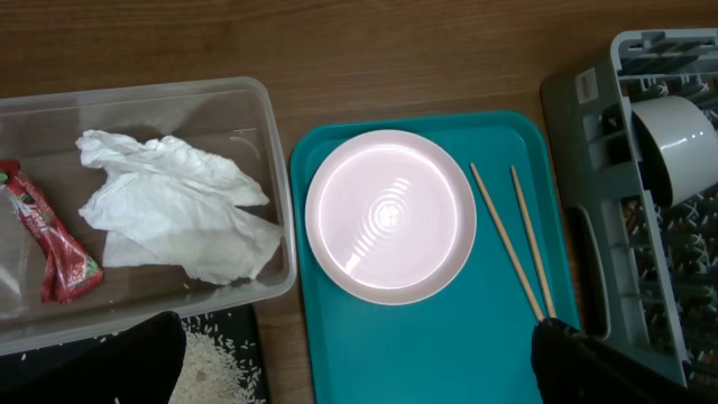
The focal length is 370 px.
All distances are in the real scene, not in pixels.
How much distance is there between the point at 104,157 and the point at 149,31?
0.16 metres

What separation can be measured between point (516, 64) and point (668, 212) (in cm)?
27.0

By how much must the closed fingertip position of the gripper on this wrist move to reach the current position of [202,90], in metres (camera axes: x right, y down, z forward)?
(-0.130, -0.128, 0.207)

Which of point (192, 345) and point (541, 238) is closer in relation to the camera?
point (192, 345)

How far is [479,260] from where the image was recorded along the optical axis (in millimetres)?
419

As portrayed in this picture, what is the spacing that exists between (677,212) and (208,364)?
57.9cm

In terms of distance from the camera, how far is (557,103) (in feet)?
1.45

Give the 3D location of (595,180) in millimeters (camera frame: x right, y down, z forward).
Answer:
(261, -25, 402)

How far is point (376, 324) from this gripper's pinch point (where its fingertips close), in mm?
312

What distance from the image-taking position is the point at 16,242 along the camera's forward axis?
34.3 cm

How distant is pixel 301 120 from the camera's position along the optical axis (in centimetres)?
41.2

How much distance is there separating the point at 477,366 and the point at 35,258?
1.513 feet

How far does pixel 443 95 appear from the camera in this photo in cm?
44.7

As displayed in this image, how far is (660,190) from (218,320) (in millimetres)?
457

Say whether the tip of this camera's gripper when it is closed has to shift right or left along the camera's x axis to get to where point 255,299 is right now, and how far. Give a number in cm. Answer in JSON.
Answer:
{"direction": "left", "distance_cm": 8.3}

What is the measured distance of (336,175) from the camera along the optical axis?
15.45 inches

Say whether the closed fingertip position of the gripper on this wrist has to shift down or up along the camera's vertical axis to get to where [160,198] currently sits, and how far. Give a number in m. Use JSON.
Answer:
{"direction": "up", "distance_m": 0.039}

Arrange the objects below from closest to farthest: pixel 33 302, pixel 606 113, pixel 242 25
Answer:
pixel 33 302 < pixel 606 113 < pixel 242 25

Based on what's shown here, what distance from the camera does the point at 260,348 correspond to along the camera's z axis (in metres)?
0.37

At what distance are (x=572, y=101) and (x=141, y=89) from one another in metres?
0.44

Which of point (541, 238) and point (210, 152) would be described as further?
point (541, 238)

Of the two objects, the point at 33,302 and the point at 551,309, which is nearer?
the point at 33,302

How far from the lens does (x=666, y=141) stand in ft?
1.10

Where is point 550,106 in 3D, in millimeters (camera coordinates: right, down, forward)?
(238, -121, 453)

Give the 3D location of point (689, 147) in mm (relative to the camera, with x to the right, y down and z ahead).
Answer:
(305, -51, 334)

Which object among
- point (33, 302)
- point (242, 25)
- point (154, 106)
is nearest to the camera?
point (154, 106)

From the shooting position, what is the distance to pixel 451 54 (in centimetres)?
45.8
